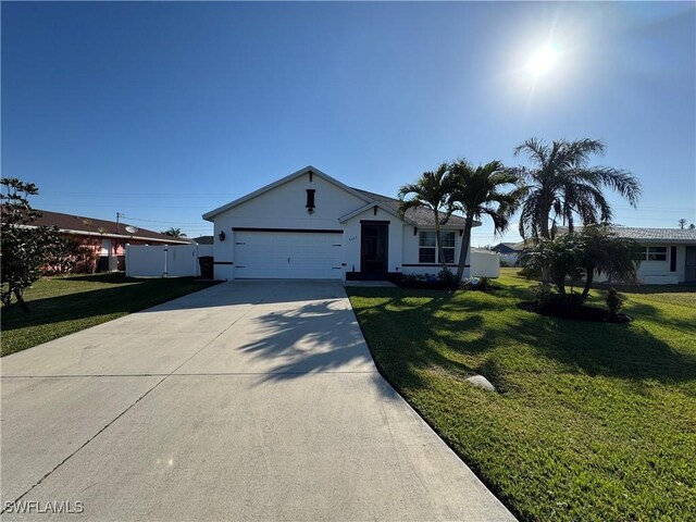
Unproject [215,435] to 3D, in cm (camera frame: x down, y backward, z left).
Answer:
(158, -292, 119)

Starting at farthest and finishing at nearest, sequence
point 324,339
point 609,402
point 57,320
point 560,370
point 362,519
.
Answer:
point 57,320 > point 324,339 > point 560,370 > point 609,402 > point 362,519

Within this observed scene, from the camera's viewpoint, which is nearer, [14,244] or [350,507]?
[350,507]

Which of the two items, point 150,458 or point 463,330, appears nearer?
point 150,458

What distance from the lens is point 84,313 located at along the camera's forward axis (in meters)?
8.02

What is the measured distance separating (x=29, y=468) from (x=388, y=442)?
112 inches

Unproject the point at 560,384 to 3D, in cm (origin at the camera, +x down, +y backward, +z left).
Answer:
(162, -424, -279)

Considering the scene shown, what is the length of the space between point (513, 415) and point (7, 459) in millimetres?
4512

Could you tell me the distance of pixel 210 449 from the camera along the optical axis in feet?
8.91

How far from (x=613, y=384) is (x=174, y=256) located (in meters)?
20.2

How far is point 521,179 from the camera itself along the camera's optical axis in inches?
586

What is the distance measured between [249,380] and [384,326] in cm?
336

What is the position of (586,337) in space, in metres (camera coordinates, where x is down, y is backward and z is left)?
(1.57, -6.62, -4.90)

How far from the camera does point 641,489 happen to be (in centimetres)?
232

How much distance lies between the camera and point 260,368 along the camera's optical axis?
4488mm

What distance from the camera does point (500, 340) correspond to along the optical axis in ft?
19.9

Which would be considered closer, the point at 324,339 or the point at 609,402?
the point at 609,402

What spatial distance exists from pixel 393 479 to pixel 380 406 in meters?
1.08

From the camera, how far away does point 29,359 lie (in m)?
4.83

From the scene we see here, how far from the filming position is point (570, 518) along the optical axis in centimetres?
205

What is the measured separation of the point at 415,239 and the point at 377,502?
14470mm

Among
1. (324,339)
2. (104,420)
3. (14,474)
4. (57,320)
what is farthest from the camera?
(57,320)

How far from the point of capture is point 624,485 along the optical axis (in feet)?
7.73
